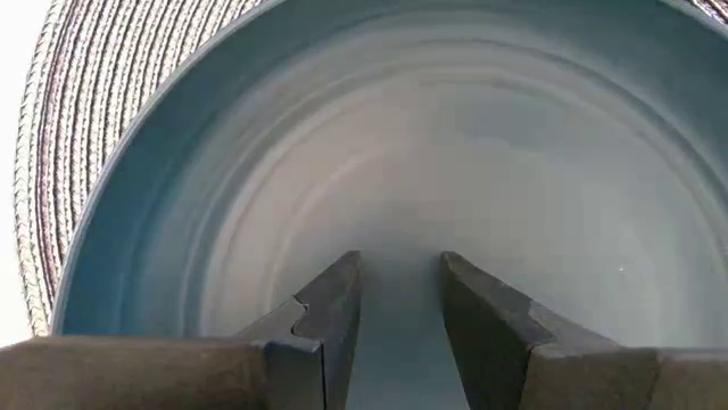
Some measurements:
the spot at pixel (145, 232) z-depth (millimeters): 106
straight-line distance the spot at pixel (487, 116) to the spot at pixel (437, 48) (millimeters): 28
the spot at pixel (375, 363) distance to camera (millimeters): 113
